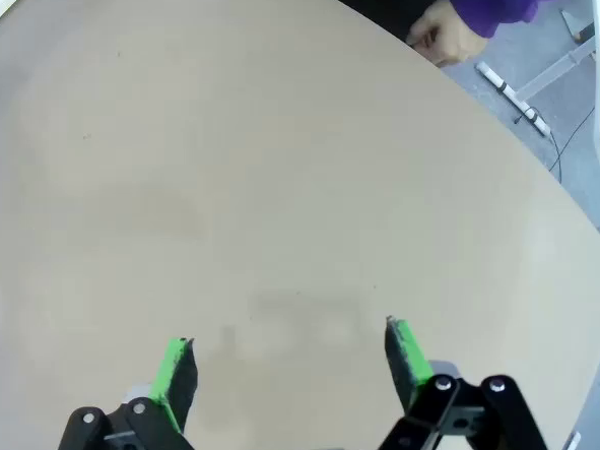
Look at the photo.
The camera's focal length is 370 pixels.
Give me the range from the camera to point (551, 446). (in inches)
Close to 11.1 in.

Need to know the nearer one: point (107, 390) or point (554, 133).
Point (107, 390) sits closer.

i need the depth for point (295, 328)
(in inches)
10.2 in from the camera.

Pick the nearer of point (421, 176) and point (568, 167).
Point (421, 176) is closer to the camera.

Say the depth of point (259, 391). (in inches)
I'd estimate 9.7 in.

